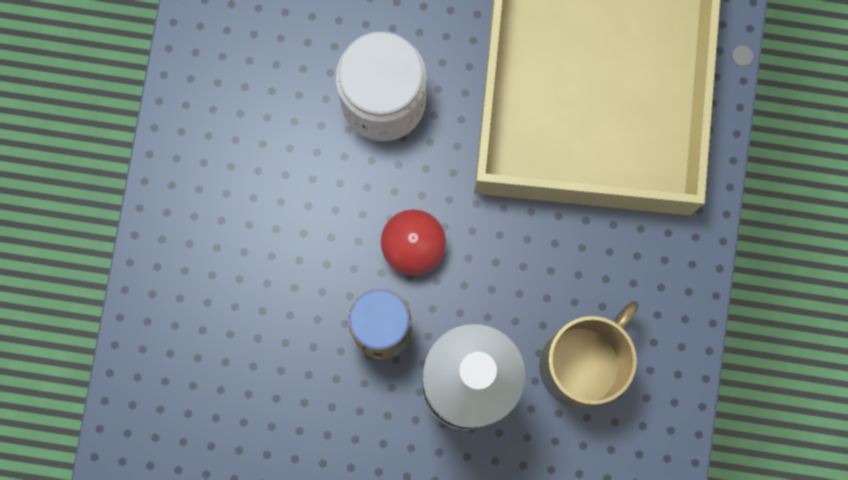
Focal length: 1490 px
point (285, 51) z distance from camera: 1.56 m
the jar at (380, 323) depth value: 1.40 m
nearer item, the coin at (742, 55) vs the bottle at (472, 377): the bottle
